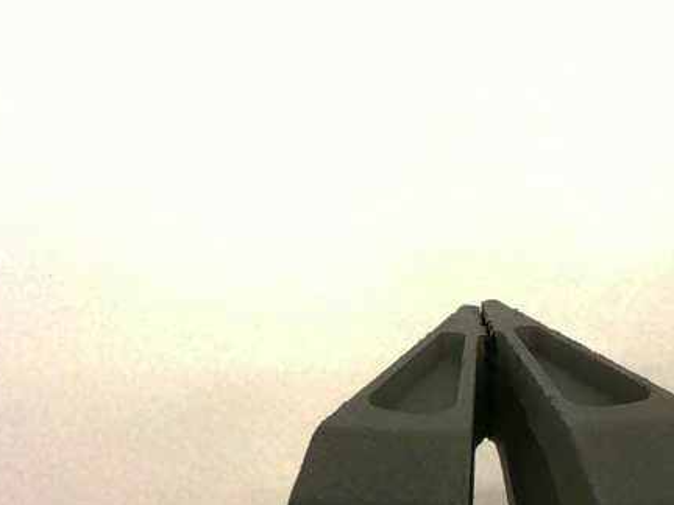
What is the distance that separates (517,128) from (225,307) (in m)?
0.196

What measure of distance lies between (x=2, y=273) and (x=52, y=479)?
12.3 centimetres

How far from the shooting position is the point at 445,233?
1.231 ft

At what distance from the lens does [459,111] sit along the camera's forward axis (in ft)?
1.314

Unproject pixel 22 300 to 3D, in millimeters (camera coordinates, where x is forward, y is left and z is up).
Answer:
(409, 173, -26)

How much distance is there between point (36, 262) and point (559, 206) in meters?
0.300

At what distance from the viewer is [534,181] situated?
0.376 metres

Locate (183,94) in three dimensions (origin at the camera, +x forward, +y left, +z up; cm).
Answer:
(43.9, 9.5, 10.1)

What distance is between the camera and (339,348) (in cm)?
36.4

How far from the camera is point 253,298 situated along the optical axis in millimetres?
383

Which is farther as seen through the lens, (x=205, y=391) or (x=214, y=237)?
(x=214, y=237)

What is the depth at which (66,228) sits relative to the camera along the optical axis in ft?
1.378

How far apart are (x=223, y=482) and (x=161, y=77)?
9.94 inches

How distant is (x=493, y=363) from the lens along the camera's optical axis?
4.79 inches

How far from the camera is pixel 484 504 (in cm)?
32.3

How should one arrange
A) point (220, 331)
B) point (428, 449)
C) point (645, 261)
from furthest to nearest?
point (220, 331)
point (645, 261)
point (428, 449)

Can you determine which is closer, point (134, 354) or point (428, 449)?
point (428, 449)

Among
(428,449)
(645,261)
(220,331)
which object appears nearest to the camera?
(428,449)

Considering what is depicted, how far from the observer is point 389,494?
0.072 metres

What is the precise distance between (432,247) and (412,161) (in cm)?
5.6

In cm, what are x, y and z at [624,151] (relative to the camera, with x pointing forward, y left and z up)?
(37.2, -16.7, 5.8)

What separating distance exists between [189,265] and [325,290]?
80mm

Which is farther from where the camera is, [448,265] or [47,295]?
[47,295]
